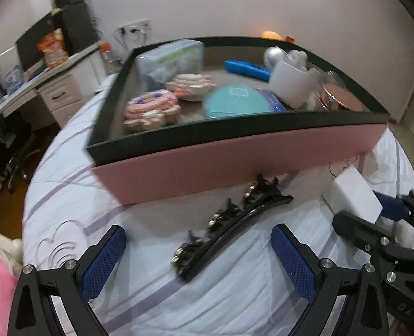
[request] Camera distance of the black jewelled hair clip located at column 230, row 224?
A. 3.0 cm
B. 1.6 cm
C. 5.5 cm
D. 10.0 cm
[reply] D
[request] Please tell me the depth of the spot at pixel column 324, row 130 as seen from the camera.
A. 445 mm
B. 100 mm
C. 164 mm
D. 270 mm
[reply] B
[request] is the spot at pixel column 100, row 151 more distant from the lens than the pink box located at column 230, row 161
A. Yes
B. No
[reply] B
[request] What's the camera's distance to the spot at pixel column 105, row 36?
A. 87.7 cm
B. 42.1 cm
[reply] A
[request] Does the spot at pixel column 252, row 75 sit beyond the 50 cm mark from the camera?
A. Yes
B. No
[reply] B
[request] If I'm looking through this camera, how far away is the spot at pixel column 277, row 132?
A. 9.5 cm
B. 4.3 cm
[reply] A
